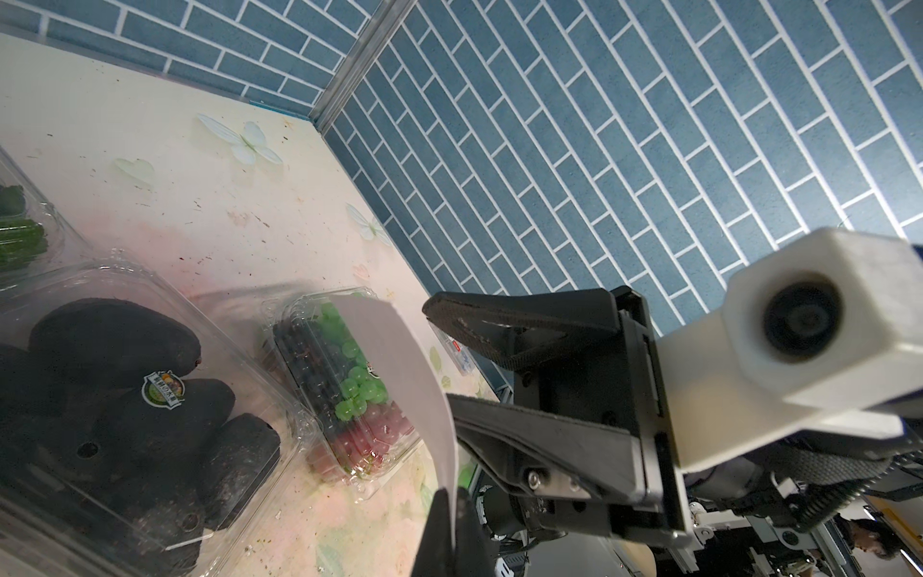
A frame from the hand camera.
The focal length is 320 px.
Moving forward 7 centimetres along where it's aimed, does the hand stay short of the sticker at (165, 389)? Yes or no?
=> yes
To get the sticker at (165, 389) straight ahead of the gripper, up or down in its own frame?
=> down
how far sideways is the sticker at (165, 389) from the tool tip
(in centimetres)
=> left 18.4 centimetres
